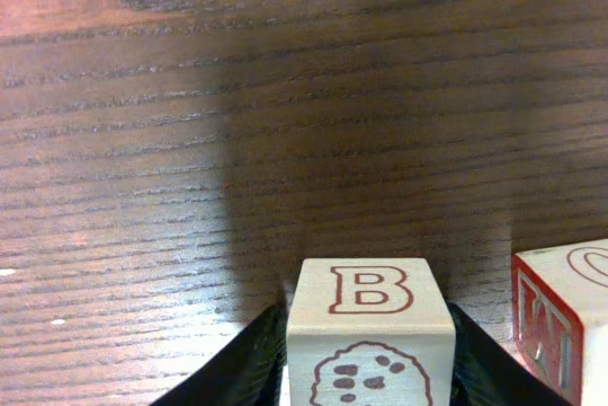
As shown by the wrist cam, the gripper reaches the block at (370, 326) in aim by moving up.
The block at (370, 326) appears at a camera distance of 0.070 m.
